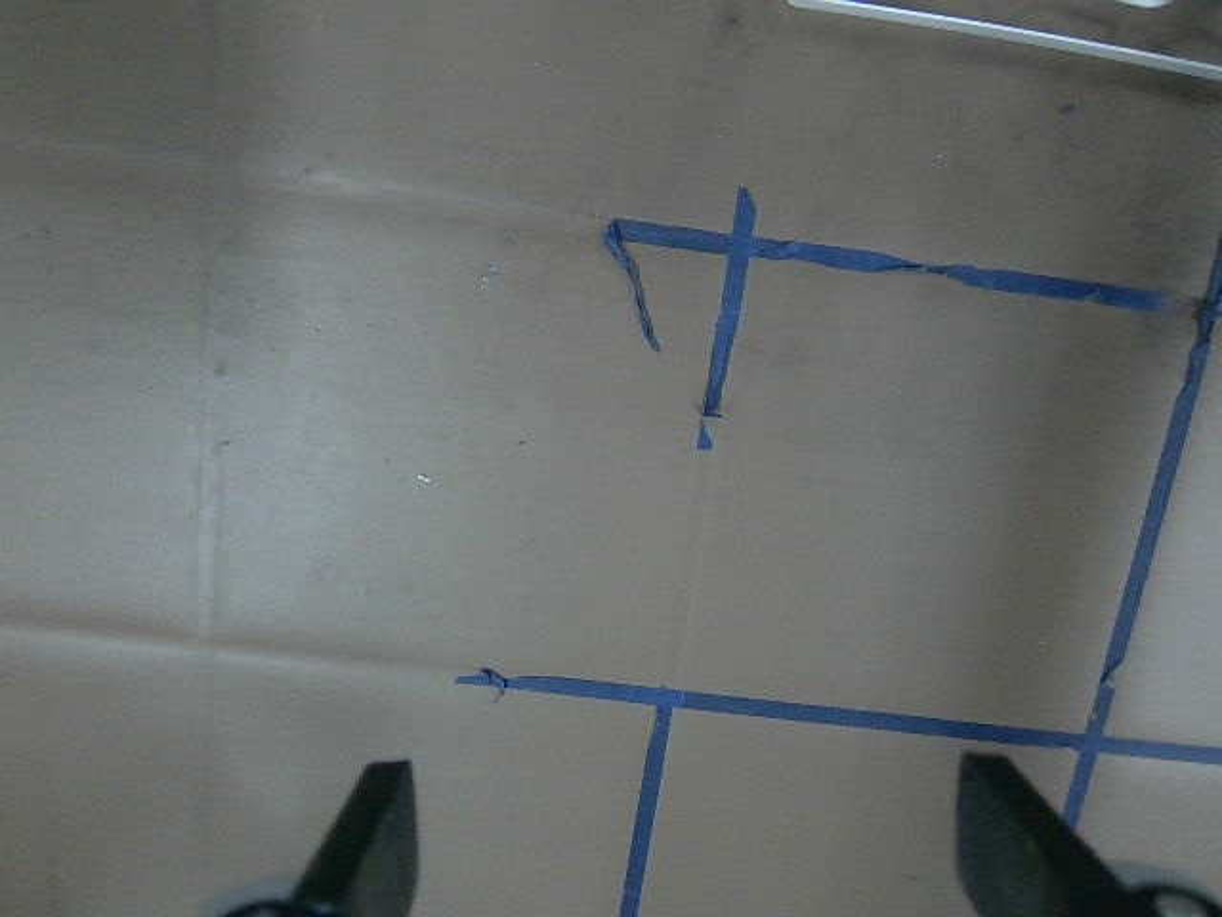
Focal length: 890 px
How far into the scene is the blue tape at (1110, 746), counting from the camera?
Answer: Roughly 0.493 m.
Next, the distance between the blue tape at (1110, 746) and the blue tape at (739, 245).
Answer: Roughly 0.346 m.
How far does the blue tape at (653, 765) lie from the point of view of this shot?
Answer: Roughly 0.489 m.
